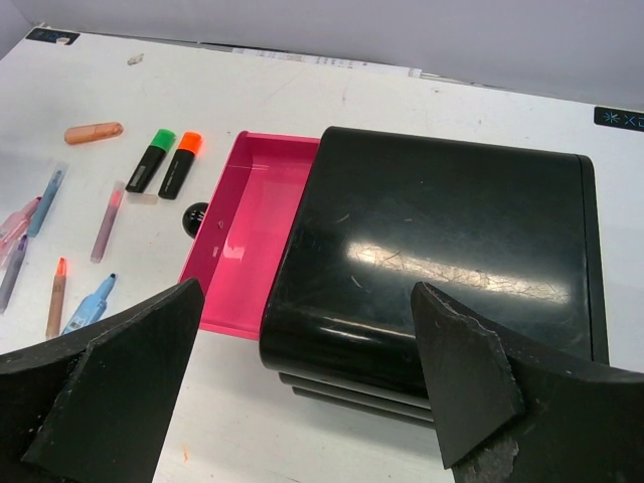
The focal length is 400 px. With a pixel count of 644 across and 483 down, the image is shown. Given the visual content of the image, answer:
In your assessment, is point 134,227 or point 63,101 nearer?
point 134,227

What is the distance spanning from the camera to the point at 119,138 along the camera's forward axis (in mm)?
585

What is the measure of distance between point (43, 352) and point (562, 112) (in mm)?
621

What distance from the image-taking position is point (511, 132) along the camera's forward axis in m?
0.518

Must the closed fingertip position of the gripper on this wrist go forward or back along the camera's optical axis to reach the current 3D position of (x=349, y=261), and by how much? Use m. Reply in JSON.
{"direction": "forward", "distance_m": 0.097}

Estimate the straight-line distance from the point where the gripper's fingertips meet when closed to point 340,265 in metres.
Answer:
0.098

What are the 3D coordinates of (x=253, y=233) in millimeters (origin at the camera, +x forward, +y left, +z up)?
(321, 56, 11)

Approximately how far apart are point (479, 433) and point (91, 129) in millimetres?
663

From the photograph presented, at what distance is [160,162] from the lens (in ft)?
1.798

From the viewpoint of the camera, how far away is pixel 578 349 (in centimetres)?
20.7

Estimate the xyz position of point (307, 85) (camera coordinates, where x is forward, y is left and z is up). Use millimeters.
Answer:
(598, 23, 247)

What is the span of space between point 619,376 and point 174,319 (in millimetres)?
113

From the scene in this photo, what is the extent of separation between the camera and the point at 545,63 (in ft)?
1.777

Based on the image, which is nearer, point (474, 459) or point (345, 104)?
point (474, 459)

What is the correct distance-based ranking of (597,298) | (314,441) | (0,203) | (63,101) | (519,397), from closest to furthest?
(519,397) → (597,298) → (314,441) → (0,203) → (63,101)

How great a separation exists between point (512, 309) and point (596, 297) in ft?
0.155

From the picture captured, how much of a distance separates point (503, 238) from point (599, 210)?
29.7cm

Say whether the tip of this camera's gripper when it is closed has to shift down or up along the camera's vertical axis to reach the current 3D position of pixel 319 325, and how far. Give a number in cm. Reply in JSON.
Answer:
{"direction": "down", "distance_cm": 2.9}

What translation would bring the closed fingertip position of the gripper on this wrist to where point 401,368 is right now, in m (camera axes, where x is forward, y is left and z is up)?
(0.075, -0.052, -0.053)

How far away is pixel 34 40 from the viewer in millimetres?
733

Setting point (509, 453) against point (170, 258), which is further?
point (170, 258)

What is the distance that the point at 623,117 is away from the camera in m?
0.513

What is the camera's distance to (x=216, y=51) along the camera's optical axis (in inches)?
26.02

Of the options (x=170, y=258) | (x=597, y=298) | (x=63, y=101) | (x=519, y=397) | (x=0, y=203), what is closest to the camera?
(x=519, y=397)

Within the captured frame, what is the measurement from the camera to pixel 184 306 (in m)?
0.134

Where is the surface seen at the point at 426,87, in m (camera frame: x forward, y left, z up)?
(0.573, -0.151, 0.234)

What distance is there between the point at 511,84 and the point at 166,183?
0.516 meters
